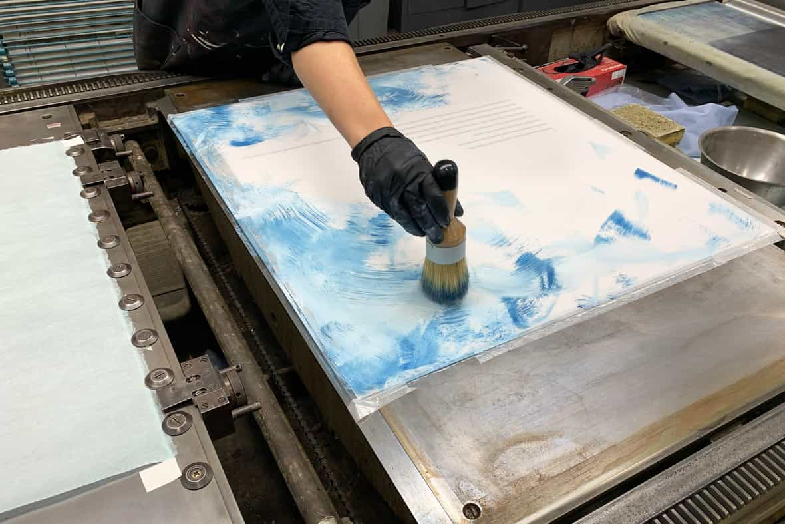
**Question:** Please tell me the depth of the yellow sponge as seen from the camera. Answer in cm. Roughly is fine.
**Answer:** 168 centimetres

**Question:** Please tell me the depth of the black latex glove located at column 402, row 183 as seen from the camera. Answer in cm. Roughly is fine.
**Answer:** 110 centimetres

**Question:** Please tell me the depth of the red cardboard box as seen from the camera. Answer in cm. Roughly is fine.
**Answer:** 192 centimetres

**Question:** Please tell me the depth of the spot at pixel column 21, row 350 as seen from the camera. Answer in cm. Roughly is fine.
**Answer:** 101 centimetres

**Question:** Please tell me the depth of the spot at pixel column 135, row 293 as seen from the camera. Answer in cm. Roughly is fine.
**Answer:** 109 centimetres

